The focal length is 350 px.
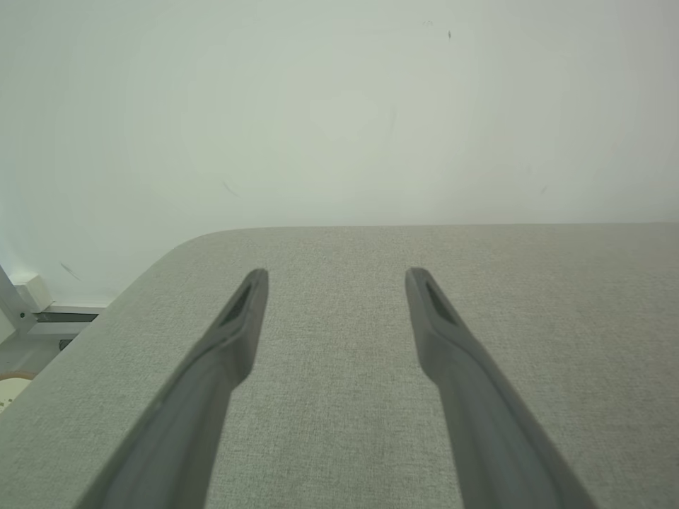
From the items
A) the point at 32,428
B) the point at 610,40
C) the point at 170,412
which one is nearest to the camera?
the point at 170,412

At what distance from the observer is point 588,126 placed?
0.570 metres

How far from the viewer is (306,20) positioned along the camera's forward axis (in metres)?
0.547

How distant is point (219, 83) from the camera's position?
0.600m

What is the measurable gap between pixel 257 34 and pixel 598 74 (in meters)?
0.541

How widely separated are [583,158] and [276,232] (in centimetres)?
53.4

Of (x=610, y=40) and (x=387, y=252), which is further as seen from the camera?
(x=610, y=40)

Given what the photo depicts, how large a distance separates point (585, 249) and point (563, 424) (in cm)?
25.6

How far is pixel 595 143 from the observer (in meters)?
0.580

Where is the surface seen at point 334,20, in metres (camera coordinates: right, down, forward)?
(-0.006, -0.364, 0.544)

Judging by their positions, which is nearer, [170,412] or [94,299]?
[170,412]

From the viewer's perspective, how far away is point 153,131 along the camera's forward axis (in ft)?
2.127

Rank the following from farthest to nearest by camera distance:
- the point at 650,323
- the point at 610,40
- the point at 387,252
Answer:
1. the point at 610,40
2. the point at 387,252
3. the point at 650,323

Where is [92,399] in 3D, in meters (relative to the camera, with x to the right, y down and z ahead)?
(-0.204, 0.120, 0.271)

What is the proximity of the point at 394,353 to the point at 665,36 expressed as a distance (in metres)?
0.645

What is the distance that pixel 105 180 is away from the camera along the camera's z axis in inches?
27.70

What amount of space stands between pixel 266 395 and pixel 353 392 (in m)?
0.066

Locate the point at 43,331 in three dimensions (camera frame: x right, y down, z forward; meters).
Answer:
(-0.721, 0.189, 0.799)

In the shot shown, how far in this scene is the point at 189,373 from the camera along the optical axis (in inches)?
2.72

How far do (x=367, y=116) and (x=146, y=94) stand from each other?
1.319 ft

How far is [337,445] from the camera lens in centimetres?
22.0

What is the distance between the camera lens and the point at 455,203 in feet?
2.134

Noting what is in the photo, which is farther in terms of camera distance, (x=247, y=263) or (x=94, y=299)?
(x=94, y=299)
